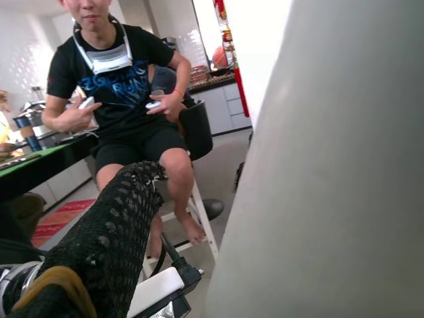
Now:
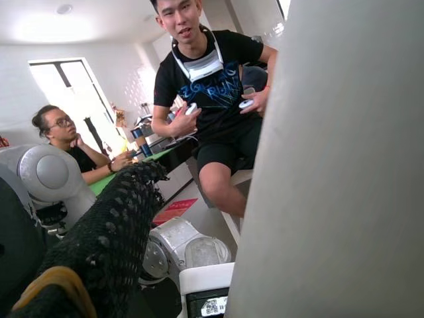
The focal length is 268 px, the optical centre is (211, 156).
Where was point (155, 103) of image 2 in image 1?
[48, 92]
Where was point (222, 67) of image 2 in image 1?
[130, 64]
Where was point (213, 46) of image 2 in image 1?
[122, 40]
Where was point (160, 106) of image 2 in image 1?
[54, 96]
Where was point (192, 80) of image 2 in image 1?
[96, 72]
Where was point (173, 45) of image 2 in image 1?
[76, 30]
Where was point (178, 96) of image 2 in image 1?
[78, 87]
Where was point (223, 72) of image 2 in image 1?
[131, 69]
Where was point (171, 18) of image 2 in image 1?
[76, 1]
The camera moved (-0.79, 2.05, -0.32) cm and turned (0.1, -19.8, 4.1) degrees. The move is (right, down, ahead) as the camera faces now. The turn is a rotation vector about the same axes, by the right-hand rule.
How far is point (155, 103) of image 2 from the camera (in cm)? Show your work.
Same point in image 1: (48, 92)
Lens distortion: small
With the camera's turn undone = (48, 92) rotated by (-0.1, 19.8, -4.1) degrees = (153, 108)
Parallax in y = 108 - 103 = 5 px, too small to triangulate
Estimated depth ≈ 111.1 cm
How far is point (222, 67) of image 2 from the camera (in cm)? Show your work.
Same point in image 1: (130, 64)
Lens distortion: small
With the camera's turn undone = (130, 64) rotated by (-0.1, 19.8, -4.1) degrees = (219, 71)
Parallax in y = 71 - 67 = 4 px, too small to triangulate
Estimated depth ≈ 105.5 cm
